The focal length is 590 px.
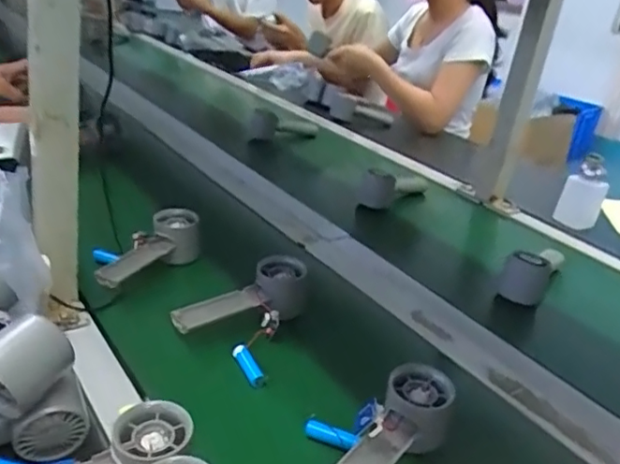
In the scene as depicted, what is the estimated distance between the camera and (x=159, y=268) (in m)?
0.691

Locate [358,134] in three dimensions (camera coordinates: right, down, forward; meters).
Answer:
(0.103, -0.210, 1.256)

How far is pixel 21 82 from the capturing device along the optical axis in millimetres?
970

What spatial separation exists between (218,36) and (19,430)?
1712 mm

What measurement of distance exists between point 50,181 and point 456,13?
3.659 feet

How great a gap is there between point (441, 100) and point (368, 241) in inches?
20.81

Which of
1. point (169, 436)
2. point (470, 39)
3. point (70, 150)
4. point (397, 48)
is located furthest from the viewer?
point (397, 48)

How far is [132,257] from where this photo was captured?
2.259 feet

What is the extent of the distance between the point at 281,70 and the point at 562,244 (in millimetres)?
860

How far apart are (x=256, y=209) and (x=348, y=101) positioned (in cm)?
54.6

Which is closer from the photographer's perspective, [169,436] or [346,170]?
[169,436]

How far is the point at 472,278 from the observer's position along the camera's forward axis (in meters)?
1.092

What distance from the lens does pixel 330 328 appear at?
27.06 inches

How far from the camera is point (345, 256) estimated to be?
0.810 m

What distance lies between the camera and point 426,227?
107.7 cm

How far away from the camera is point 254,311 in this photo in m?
0.624

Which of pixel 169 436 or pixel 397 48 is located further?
pixel 397 48

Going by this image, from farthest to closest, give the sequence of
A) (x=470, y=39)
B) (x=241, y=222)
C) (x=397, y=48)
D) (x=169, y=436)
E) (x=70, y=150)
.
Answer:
1. (x=397, y=48)
2. (x=470, y=39)
3. (x=241, y=222)
4. (x=70, y=150)
5. (x=169, y=436)

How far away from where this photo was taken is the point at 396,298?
705 millimetres

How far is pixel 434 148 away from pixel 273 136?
0.401 m

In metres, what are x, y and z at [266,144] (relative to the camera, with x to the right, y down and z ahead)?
(-0.084, -0.169, 1.134)

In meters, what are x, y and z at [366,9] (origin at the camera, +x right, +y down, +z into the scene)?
(0.178, -0.699, 1.843)

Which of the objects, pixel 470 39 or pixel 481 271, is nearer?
pixel 481 271
